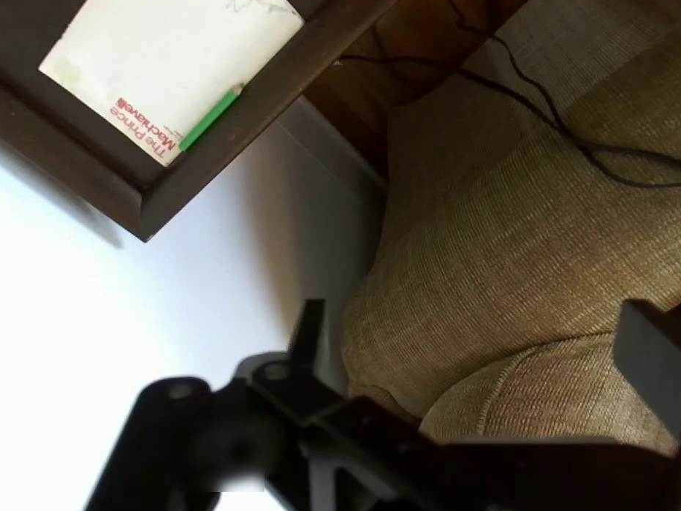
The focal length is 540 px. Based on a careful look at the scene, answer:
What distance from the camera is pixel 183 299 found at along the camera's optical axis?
1.899ft

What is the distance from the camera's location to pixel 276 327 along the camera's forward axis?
0.663 metres

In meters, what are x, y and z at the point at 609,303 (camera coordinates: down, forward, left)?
(0.043, 0.477, -0.245)

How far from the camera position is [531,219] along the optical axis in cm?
48.7

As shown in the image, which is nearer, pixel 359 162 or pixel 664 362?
pixel 664 362

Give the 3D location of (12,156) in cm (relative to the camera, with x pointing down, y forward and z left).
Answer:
(-9.1, 51.0, 30.1)

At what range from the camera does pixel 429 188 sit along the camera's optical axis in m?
0.784

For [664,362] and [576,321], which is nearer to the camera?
[664,362]

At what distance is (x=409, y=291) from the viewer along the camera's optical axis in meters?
0.565

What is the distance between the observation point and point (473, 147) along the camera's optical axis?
2.475 feet

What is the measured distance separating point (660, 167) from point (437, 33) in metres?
0.696

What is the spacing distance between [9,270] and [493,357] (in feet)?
1.465

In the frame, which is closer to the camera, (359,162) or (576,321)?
(576,321)

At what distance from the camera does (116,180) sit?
0.510 m

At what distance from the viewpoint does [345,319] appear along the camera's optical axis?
2.084 ft

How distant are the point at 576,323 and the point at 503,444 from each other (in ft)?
1.472

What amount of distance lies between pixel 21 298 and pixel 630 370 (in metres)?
0.463
